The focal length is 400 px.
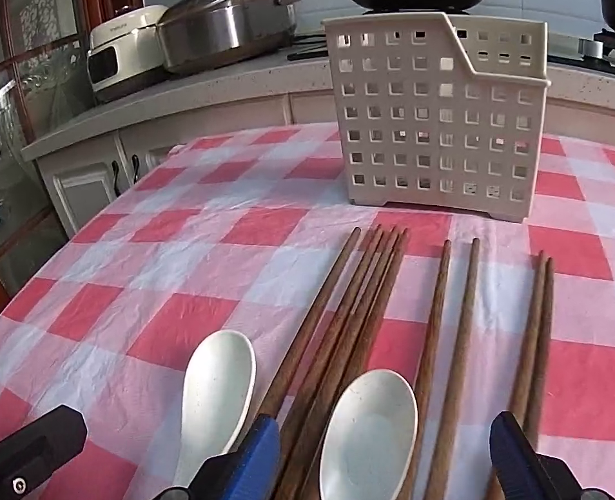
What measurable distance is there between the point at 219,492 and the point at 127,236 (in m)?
0.34

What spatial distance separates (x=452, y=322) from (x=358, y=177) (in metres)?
0.15

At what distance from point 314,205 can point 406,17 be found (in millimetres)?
167

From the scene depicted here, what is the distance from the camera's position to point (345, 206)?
1.041 feet

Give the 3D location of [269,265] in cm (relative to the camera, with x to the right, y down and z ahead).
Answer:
(-2.6, 1.0, 26.7)

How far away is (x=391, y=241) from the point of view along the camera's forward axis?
0.26m

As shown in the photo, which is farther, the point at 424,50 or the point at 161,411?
the point at 424,50

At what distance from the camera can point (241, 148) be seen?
1.692ft

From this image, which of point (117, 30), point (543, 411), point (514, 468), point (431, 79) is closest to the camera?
point (514, 468)

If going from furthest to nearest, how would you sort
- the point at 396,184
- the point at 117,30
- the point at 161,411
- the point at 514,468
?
the point at 117,30 > the point at 396,184 > the point at 161,411 > the point at 514,468

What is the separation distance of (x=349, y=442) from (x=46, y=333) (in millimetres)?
262

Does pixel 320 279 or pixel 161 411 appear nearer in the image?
pixel 161 411

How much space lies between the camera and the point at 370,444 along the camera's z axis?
13.1 centimetres

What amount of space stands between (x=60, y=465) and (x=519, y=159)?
294mm

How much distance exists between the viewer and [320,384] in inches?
6.84

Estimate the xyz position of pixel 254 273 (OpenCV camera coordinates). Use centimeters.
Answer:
(-3.5, 1.5, 26.2)

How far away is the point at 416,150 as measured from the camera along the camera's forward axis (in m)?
0.27

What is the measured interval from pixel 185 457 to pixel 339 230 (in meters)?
0.19

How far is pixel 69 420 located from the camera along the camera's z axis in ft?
0.38

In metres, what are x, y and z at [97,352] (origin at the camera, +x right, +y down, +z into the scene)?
(-0.141, 0.059, 0.230)

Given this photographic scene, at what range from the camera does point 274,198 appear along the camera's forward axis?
0.36 m

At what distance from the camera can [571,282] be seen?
0.20 metres

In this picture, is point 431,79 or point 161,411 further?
point 431,79
